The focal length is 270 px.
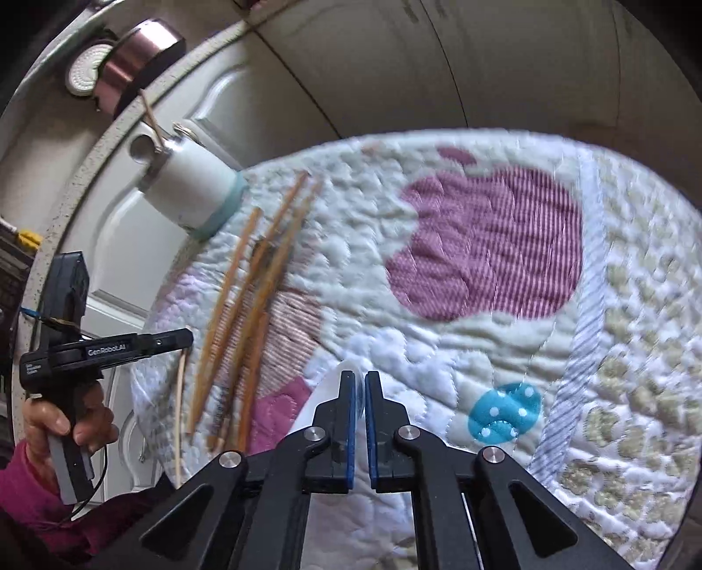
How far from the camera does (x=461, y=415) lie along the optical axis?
4.50 inches

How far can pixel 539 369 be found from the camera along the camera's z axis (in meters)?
0.10

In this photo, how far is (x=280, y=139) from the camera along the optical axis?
25.74 inches

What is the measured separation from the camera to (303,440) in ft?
0.25

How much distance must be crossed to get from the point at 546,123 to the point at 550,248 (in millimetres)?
708

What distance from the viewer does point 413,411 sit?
12.6 centimetres

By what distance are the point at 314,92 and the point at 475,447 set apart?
0.97 meters

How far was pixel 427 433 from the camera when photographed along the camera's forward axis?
0.08m

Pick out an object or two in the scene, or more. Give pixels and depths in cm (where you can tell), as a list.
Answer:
- quilted patchwork cloth (438, 350): 13.3 cm
- copper-coloured pot (140, 51)

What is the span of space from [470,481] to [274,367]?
0.15 metres

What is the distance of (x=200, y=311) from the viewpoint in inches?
9.95

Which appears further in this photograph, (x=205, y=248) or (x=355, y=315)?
(x=205, y=248)

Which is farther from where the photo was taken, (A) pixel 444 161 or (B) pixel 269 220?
(B) pixel 269 220

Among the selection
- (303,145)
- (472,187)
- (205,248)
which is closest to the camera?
(472,187)

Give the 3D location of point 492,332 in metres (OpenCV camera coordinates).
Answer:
(0.069, 0.010, 0.122)

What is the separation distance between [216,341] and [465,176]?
0.24 metres

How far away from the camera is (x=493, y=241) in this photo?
138mm

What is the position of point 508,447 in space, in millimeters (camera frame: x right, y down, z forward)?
(72, 62, 99)
